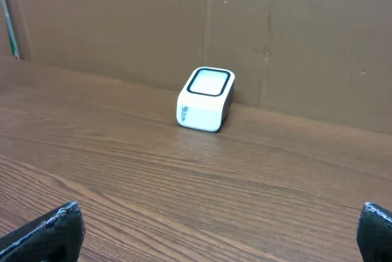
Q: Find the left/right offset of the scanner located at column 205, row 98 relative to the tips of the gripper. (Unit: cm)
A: left by 2.8
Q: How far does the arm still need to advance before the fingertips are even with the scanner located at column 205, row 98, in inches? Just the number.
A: 16.6
